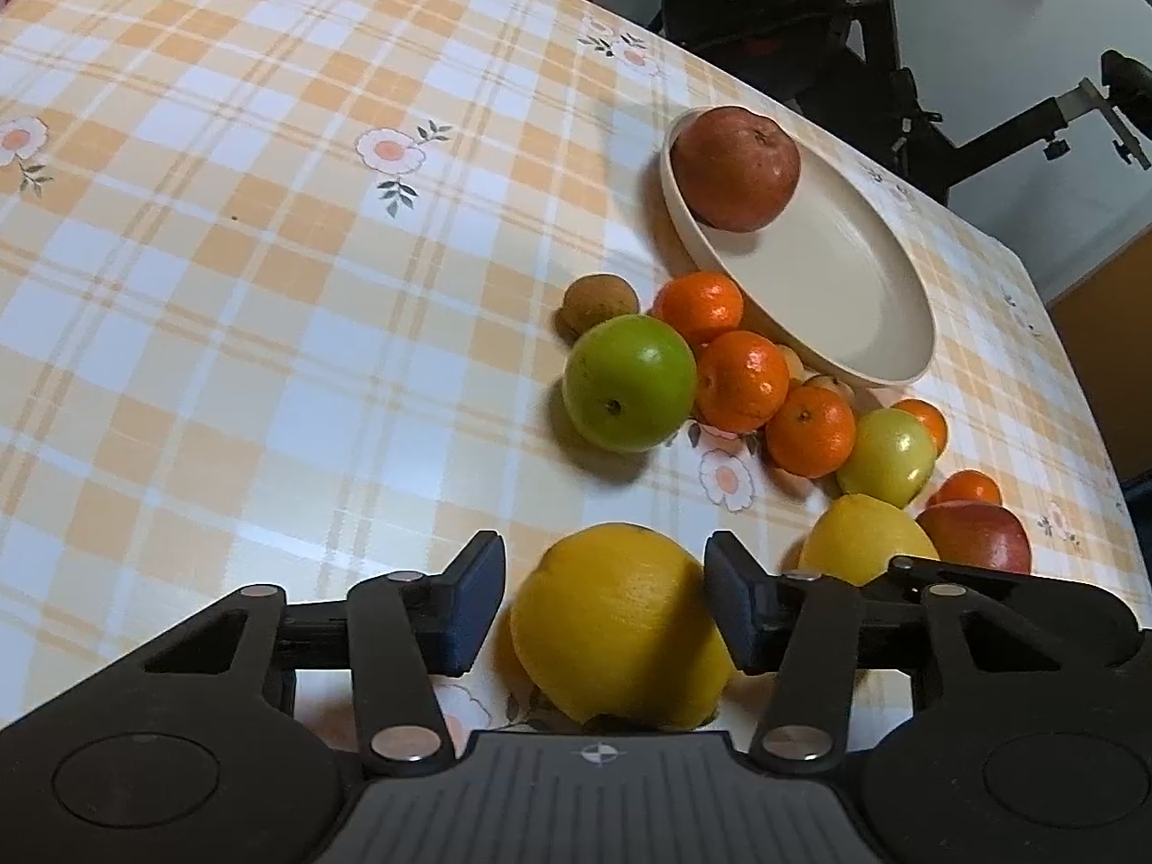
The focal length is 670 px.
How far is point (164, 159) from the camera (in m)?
0.20
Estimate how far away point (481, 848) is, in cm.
4.6
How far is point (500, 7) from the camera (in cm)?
37.6
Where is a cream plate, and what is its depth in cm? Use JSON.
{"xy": [839, 285], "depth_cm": 37.5}
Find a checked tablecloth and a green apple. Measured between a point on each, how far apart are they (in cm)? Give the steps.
Checked tablecloth: at (171, 232), depth ≈ 19.3 cm
Green apple: at (630, 381), depth ≈ 20.9 cm
Difference in the image plane ≈ 16.8 cm
Depth difference = 20.9 - 19.3 = 1.6 cm
Straight-line distance = √(difference in the image plane² + depth difference²) = √(16.8² + 1.6²) = 16.9 cm
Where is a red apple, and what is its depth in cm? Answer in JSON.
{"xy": [736, 170], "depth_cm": 30.0}
